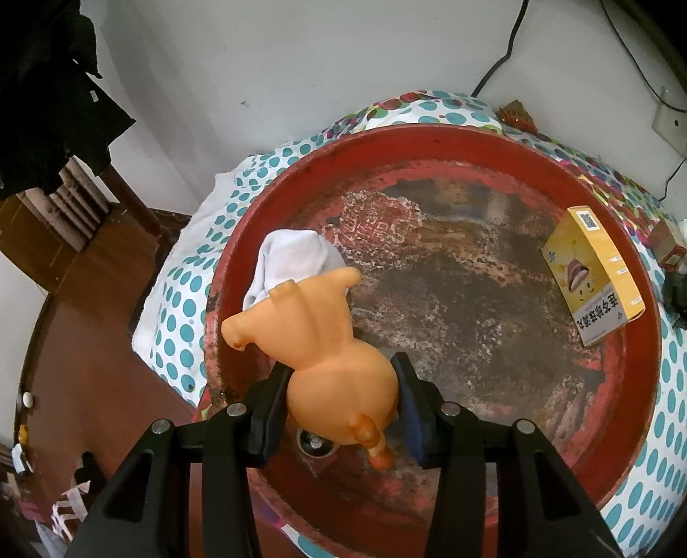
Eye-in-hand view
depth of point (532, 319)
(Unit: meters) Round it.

0.14 m

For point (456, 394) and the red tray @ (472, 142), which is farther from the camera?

The red tray @ (472, 142)

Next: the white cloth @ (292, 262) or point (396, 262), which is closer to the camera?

The white cloth @ (292, 262)

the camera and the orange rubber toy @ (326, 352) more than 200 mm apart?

No

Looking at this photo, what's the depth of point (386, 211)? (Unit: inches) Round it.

8 in

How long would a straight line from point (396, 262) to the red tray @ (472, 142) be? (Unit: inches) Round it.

6 in

